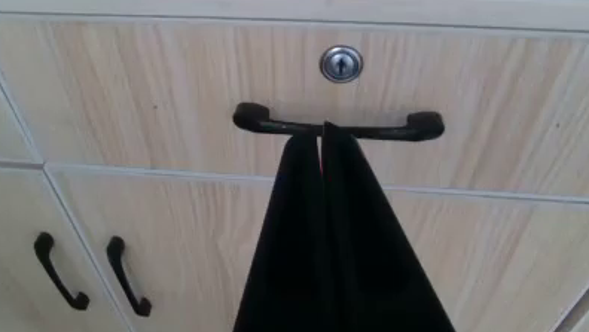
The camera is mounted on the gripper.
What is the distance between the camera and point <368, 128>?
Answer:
around 25.9 cm
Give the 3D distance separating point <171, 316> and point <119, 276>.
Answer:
around 7.9 cm
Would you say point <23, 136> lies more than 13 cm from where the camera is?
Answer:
yes
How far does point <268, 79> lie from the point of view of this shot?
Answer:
around 24.7 cm
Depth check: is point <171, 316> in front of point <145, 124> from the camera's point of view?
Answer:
no
